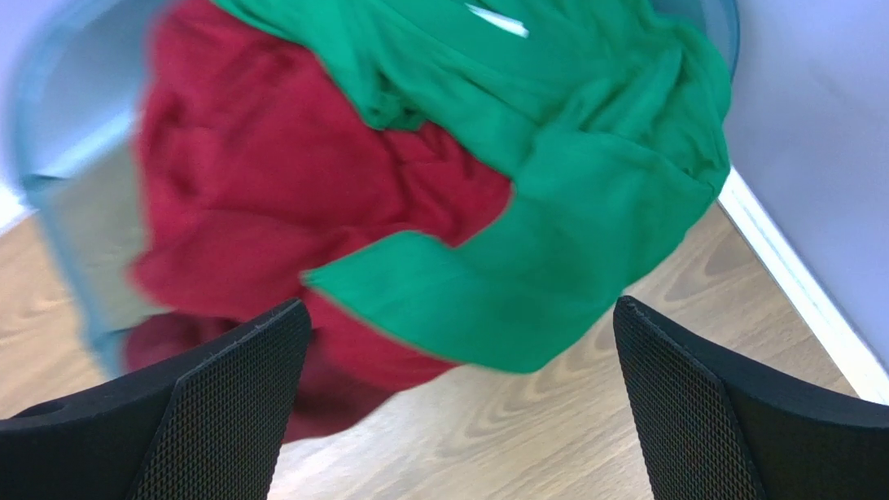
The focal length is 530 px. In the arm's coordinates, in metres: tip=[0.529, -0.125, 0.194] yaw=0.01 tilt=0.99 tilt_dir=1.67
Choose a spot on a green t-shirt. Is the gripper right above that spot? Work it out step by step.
Green t-shirt: at (543, 176)
Spot straight below the gripper: (488, 309)
Gap right in the image ≈ 0.023 m
Gap up in the image ≈ 0.054 m
Image right, in the arm's axes = (cos(yaw), sin(yaw)) = (cos(0.01), sin(0.01)) = (1.000, 0.010)
Image up, in the arm's axes = (-sin(yaw), cos(yaw)) = (-0.010, 1.000)
Move = gap right × image right + gap up × image up = 0.023 × (1.000, 0.010) + 0.054 × (-0.010, 1.000) = (0.022, 0.054) m
Goal = tip + move = (0.529, -0.125) + (0.022, 0.054) = (0.551, -0.071) m
Distance to move = √(0.022² + 0.054²) = 0.058 m
Lined up (within 0.02 m)? 0.058 ≥ 0.02, so no
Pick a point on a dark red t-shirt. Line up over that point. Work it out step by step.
Dark red t-shirt: at (260, 188)
Spot straight below the gripper: (488, 309)
Gap right in the image ≈ -0.108 m
Gap up in the image ≈ 0.056 m
Image right, in the arm's axes = (cos(yaw), sin(yaw)) = (cos(0.01), sin(0.01)) = (1.000, 0.010)
Image up, in the arm's axes = (-sin(yaw), cos(yaw)) = (-0.010, 1.000)
Move = gap right × image right + gap up × image up = -0.108 × (1.000, 0.010) + 0.056 × (-0.010, 1.000) = (-0.109, 0.055) m
Goal = tip + move = (0.529, -0.125) + (-0.109, 0.055) = (0.420, -0.070) m
Distance to move = √((-0.109)² + 0.055²) = 0.122 m
Lined up before the move (within 0.02 m)? 0.122 ≥ 0.02, so no
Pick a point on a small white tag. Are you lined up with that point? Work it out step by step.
Small white tag: at (497, 21)
Spot straight below the gripper: (488, 309)
Gap right in the image ≈ 0.001 m
Gap up in the image ≈ 0.141 m
Image right, in the arm's axes = (cos(yaw), sin(yaw)) = (cos(0.01), sin(0.01)) = (1.000, 0.010)
Image up, in the arm's axes = (-sin(yaw), cos(yaw)) = (-0.010, 1.000)
Move = gap right × image right + gap up × image up = 0.001 × (1.000, 0.010) + 0.141 × (-0.010, 1.000) = (0.000, 0.141) m
Goal = tip + move = (0.529, -0.125) + (0.000, 0.141) = (0.529, 0.016) m
Distance to move = √(0.000² + 0.141²) = 0.141 m
Lined up (within 0.02 m)? 0.141 ≥ 0.02, so no
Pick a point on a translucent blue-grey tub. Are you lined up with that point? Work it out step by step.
Translucent blue-grey tub: at (31, 116)
Spot straight below the gripper: (488, 309)
Gap right in the image ≈ -0.257 m
Gap up in the image ≈ 0.108 m
Image right, in the arm's axes = (cos(yaw), sin(yaw)) = (cos(0.01), sin(0.01)) = (1.000, 0.010)
Image up, in the arm's axes = (-sin(yaw), cos(yaw)) = (-0.010, 1.000)
Move = gap right × image right + gap up × image up = -0.257 × (1.000, 0.010) + 0.108 × (-0.010, 1.000) = (-0.258, 0.105) m
Goal = tip + move = (0.529, -0.125) + (-0.258, 0.105) = (0.271, -0.020) m
Distance to move = √((-0.258)² + 0.105²) = 0.279 m
Lined up (within 0.02 m)? 0.279 ≥ 0.02, so no
